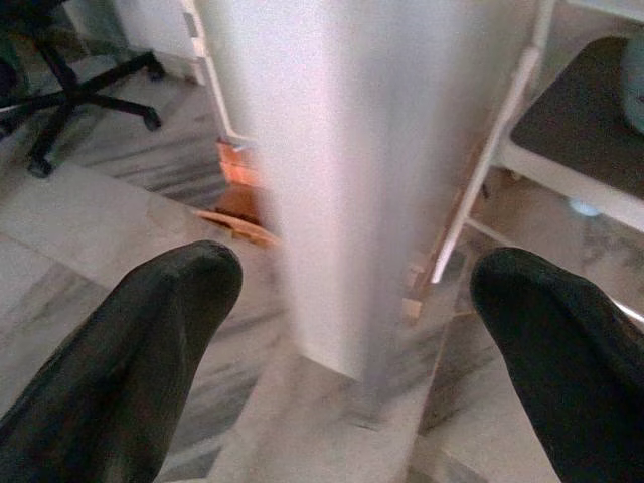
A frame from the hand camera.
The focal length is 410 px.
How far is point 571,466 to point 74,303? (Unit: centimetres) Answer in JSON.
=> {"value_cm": 107}
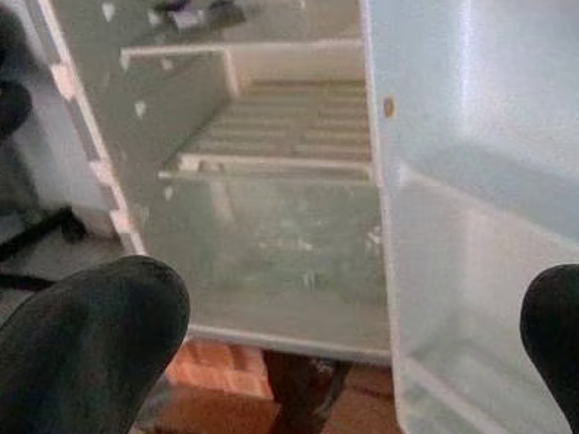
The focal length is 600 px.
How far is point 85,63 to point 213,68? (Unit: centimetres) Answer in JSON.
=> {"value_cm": 27}
